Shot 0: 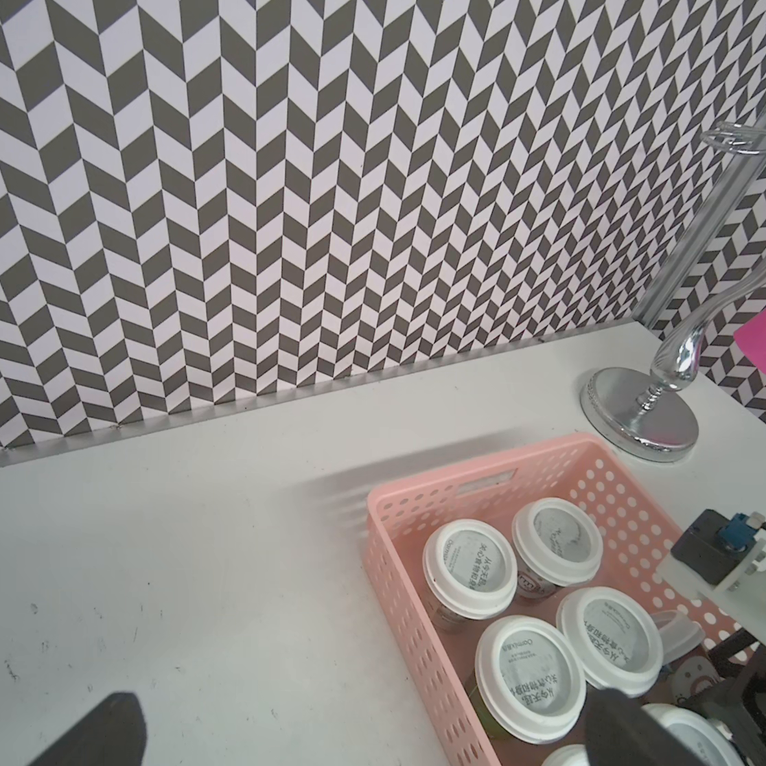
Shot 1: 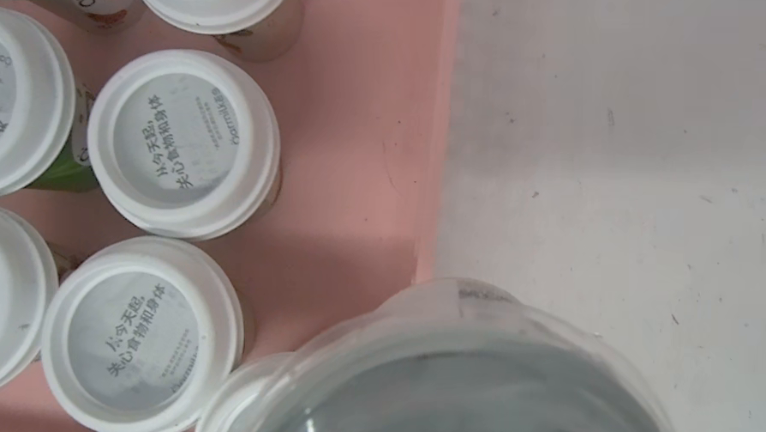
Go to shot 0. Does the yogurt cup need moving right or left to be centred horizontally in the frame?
Left.

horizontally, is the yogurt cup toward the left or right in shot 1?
Left.

